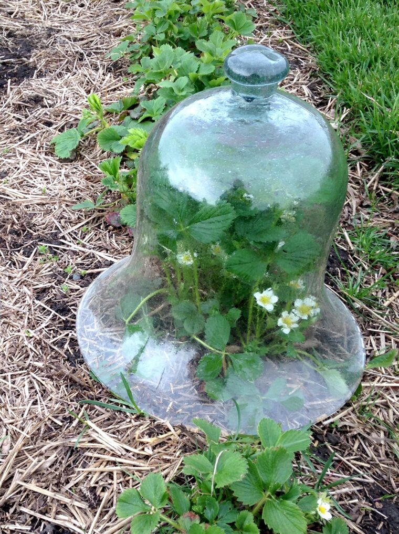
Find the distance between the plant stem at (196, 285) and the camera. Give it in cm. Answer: 92.6
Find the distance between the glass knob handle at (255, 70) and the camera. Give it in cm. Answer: 82.9
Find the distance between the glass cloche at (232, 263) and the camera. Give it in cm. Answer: 87.5
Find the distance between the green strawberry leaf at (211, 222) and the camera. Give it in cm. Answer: 85.7
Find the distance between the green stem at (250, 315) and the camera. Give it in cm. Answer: 92.8
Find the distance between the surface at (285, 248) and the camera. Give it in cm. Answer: 88.1
